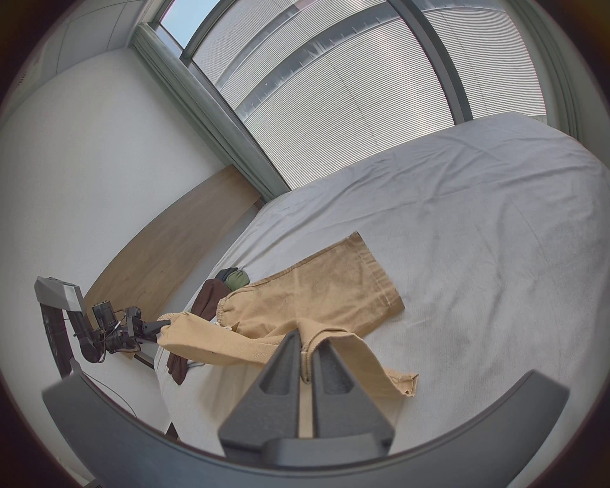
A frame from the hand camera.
Find the depth of the surface at [258, 125].
1102 millimeters
Depth estimate for the surface at [371, 220], please.
435 millimeters
Between the surface at [235, 220] and the surface at [164, 277], what's the distance?
638 millimeters
distance from camera to the surface at [259, 110]?
1015 millimeters
What is the direct line distance between the surface at [259, 110] and the surface at [371, 220]?
1226 millimeters
Depth reading at the surface at [373, 115]?
816 millimeters
What is the depth value of the surface at [164, 277]?
759 millimeters
Measure the surface at [245, 238] to the surface at [373, 115], straight line.
1115 millimeters
